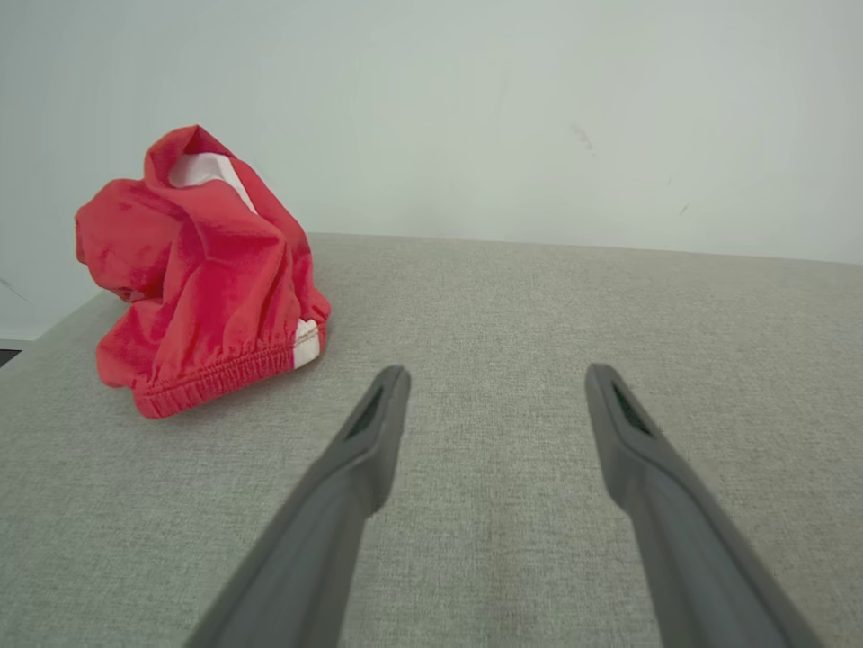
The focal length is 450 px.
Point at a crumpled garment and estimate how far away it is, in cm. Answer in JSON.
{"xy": [199, 279], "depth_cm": 23.3}
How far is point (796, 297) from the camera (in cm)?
35.3
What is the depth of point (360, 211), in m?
0.626
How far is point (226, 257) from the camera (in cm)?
24.0
